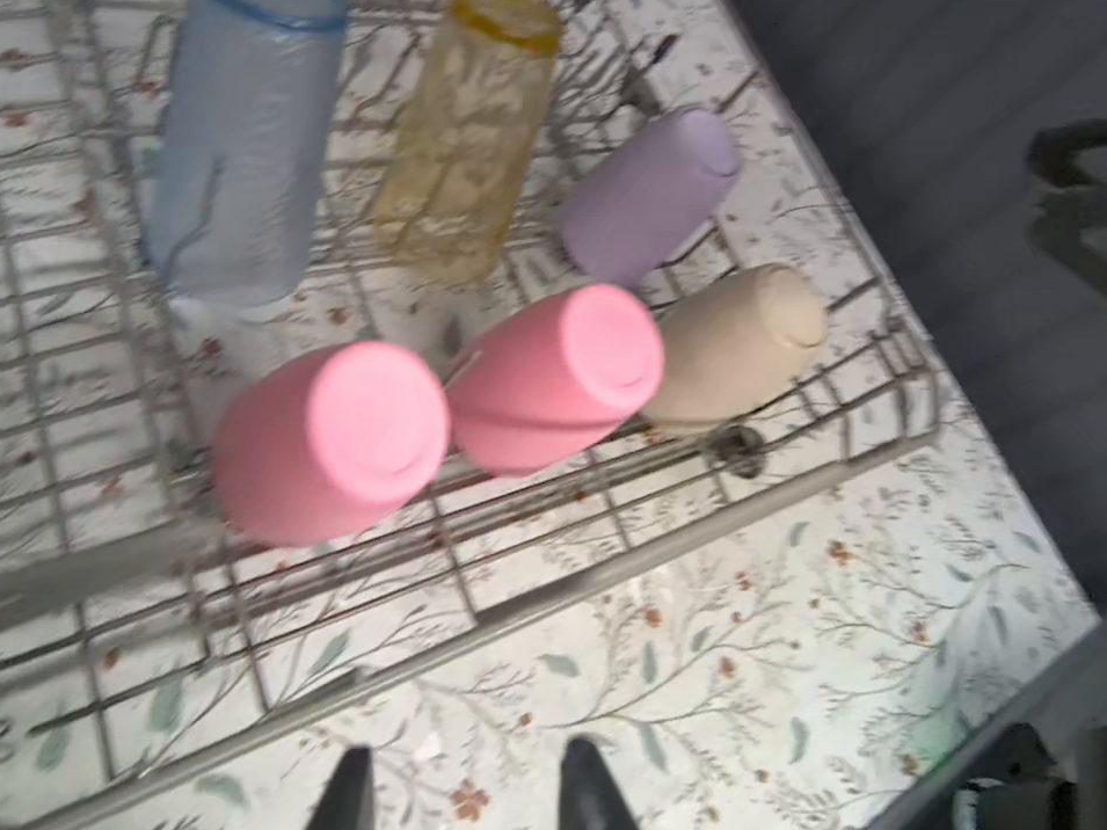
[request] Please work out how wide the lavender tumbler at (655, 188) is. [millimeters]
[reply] Just about 67 millimeters.
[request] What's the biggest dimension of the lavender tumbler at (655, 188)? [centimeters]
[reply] Approximately 12 centimeters.
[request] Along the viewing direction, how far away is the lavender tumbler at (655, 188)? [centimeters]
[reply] Estimated at 47 centimeters.
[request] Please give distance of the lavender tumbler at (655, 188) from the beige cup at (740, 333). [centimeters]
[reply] Approximately 10 centimeters.
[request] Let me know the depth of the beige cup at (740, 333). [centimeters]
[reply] I'd say 43 centimeters.
